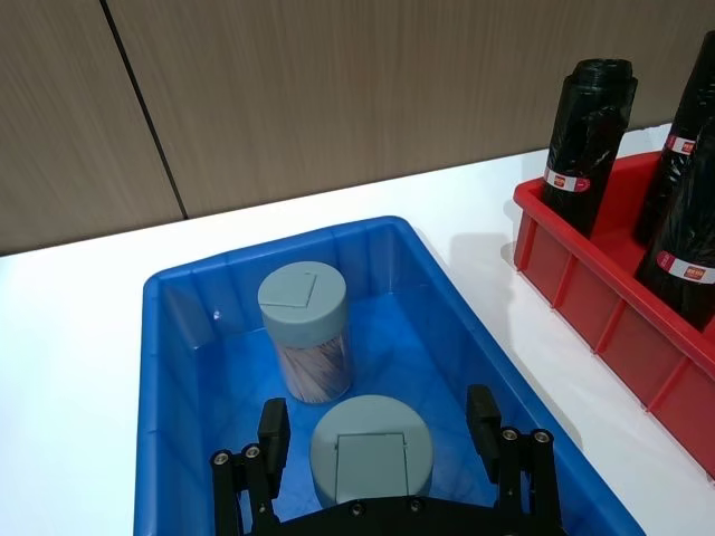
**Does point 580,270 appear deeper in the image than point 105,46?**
no

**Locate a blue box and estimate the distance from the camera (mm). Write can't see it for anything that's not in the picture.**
167,367, 235mm

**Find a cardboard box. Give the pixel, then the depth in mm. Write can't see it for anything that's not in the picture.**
can't see it

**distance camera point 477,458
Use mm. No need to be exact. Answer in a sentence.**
Point 477,458 appears at a camera distance of 246mm.

